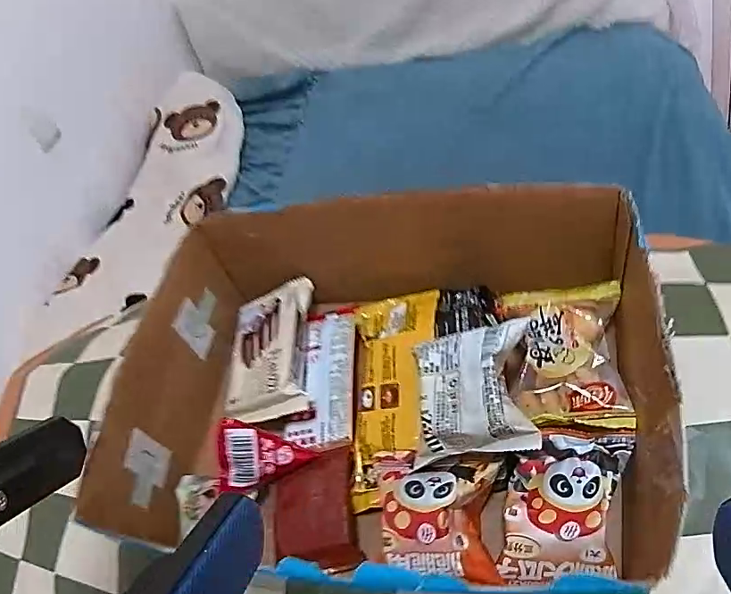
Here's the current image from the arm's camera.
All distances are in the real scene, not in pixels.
Between the spot at pixel <583, 75> and the spot at pixel <234, 517>, what's the distance?

1.36m

Give the depth of the spot at pixel <234, 517> relative to the camera.

0.10m

Depth reading at the spot at pixel <517, 499>?

0.29m

